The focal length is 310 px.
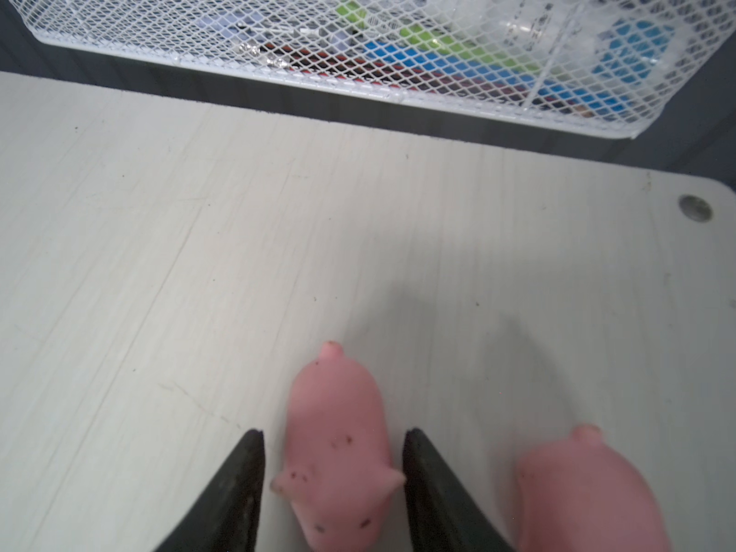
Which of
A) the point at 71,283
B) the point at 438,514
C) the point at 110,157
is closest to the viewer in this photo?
the point at 438,514

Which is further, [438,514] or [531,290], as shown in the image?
[531,290]

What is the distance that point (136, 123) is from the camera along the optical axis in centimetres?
16.0

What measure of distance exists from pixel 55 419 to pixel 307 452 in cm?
9.8

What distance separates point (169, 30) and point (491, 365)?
0.244 metres

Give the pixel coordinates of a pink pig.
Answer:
(329, 382)

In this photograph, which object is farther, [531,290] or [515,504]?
[531,290]

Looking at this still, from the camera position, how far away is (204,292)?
0.122 meters

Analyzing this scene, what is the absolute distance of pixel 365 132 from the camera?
0.538 feet

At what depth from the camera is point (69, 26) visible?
17.1cm

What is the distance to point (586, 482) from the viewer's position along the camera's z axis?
8.3 cm

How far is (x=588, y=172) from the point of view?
0.519 ft

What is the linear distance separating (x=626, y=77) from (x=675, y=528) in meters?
0.174

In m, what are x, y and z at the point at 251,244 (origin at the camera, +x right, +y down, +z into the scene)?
(-0.052, -0.013, 0.133)

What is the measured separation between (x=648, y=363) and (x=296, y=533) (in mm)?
131

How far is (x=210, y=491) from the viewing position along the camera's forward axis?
0.216ft

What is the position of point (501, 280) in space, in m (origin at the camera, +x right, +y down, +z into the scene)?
(0.053, 0.002, 0.132)

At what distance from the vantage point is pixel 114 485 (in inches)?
3.68
